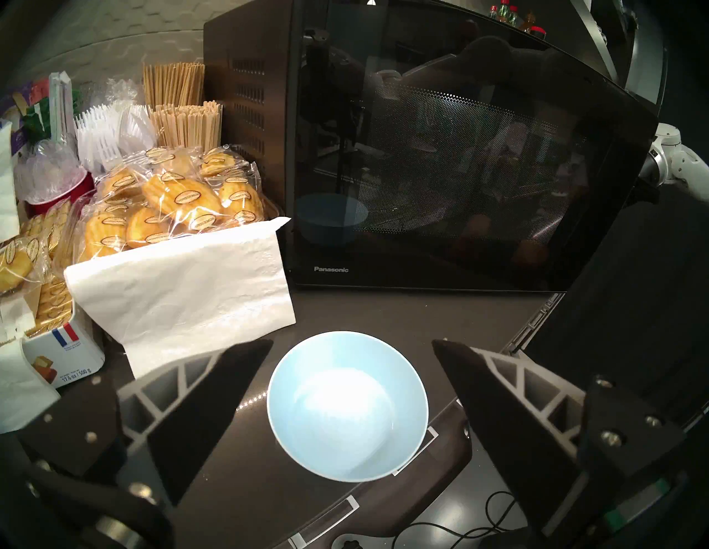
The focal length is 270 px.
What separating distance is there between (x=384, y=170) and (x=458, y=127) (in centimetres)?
8.5

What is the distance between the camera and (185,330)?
23.2cm

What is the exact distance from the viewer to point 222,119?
37.1cm

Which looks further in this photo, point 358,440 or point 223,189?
point 223,189

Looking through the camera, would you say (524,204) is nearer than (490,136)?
No

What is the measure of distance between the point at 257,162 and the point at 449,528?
1.10m

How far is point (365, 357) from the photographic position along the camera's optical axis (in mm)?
241

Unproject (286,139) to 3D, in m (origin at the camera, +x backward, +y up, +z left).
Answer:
(-0.238, 0.122, 0.061)

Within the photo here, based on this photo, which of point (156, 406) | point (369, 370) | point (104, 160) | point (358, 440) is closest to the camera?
point (156, 406)

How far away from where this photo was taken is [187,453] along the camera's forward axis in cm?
6.5

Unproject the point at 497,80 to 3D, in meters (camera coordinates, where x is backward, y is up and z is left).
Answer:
(-0.221, 0.180, -0.135)

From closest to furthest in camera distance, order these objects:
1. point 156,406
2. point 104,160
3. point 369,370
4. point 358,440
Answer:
point 156,406 → point 358,440 → point 369,370 → point 104,160

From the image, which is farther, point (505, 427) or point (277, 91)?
point (277, 91)

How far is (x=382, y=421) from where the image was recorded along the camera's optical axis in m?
0.22

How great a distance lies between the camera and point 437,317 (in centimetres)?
33.4

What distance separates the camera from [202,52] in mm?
400

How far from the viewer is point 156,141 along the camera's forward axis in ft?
1.03

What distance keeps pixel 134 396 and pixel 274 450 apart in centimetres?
17.2

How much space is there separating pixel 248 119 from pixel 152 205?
0.15 m

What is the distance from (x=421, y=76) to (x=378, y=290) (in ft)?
0.79

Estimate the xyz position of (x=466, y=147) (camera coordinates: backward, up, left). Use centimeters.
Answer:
(-27.2, 13.2, -12.0)

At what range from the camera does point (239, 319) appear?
256 mm

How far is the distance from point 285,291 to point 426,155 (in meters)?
0.20
